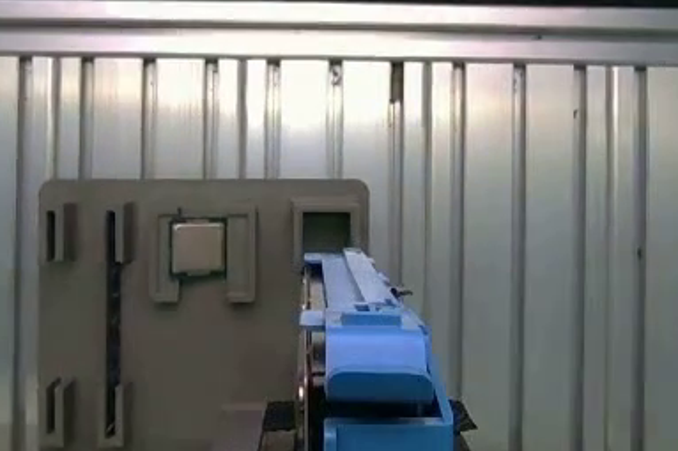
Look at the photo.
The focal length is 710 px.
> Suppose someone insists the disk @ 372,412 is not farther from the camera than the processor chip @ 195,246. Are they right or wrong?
right
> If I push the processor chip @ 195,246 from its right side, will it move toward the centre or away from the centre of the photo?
away from the centre
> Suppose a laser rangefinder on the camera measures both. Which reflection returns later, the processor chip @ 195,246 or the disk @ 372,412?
the processor chip
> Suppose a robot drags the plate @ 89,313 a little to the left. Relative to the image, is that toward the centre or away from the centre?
away from the centre
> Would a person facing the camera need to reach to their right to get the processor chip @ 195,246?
yes
